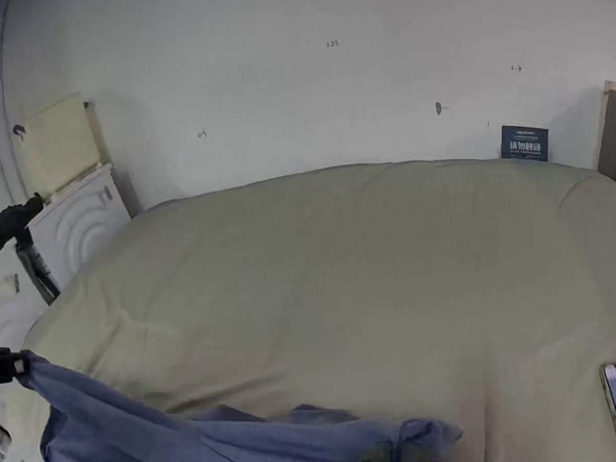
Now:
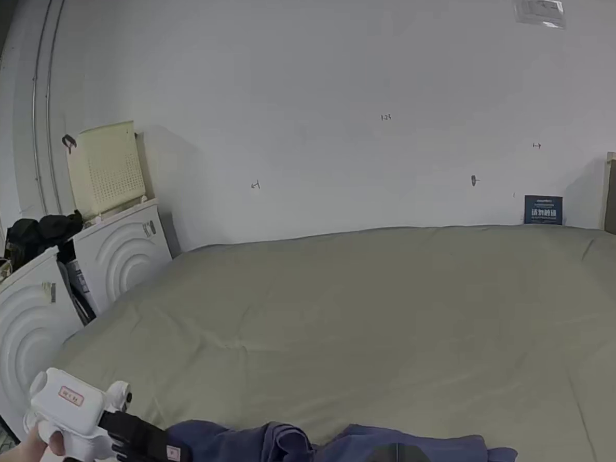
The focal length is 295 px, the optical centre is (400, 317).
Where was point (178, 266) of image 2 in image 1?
[130, 229]
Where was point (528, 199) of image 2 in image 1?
[506, 130]
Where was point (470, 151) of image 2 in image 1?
[434, 75]
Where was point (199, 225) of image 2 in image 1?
[154, 181]
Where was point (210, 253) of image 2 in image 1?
[161, 211]
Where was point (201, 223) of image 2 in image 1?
[155, 179]
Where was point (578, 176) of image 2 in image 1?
[568, 106]
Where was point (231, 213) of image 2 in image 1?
[182, 166]
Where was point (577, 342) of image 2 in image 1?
[518, 331]
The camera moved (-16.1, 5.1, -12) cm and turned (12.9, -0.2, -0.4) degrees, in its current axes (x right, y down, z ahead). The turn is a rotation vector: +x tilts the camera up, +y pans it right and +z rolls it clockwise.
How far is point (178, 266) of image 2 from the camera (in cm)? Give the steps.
Same point in image 1: (130, 229)
Lens distortion: too large to triangulate
Estimated depth ≈ 105.2 cm
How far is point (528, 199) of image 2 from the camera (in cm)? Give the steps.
Same point in image 1: (506, 130)
Lens distortion: too large to triangulate
Estimated depth ≈ 111.8 cm
